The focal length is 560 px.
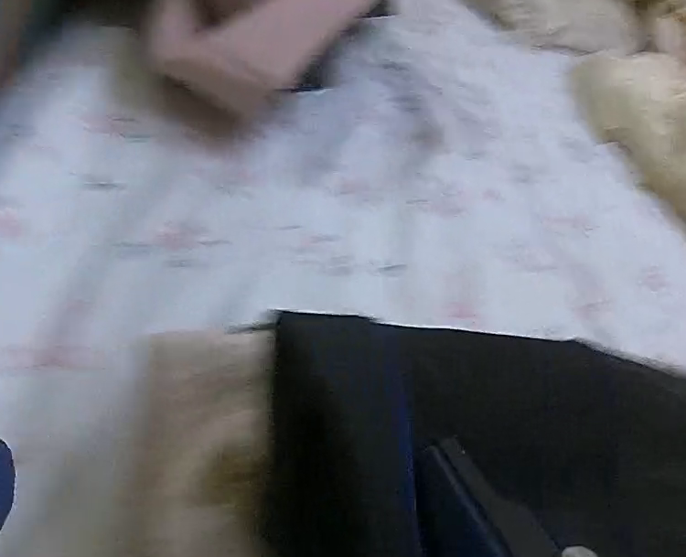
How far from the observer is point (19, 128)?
0.293 metres

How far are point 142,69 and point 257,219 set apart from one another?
0.168 meters

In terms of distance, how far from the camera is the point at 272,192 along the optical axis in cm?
34.0

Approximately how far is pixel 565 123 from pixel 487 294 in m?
0.339

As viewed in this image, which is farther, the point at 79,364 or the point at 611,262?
the point at 611,262

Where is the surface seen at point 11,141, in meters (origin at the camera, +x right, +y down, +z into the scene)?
(-0.190, -0.083, 0.282)

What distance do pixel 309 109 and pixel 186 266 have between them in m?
0.197

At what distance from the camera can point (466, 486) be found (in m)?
0.095

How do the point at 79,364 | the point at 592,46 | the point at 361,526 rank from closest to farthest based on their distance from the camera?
the point at 361,526 < the point at 79,364 < the point at 592,46

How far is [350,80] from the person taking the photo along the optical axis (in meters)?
0.477

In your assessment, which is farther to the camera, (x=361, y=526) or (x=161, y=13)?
(x=161, y=13)

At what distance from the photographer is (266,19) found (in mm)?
369

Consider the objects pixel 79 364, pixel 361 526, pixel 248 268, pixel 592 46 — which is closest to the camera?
pixel 361 526

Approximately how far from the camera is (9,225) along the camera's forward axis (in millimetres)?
243

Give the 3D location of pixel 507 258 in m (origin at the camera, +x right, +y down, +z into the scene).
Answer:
(0.113, -0.014, 0.377)

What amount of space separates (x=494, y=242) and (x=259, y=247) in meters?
0.171

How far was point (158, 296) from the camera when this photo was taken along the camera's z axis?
25.8 cm

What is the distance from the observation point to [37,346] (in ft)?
0.701

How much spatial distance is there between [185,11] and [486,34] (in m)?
0.474

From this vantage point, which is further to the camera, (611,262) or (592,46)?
(592,46)

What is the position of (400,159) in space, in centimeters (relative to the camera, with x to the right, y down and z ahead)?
(4.4, -8.7, 41.4)

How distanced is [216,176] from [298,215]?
0.055m

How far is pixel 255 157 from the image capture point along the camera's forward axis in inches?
14.05
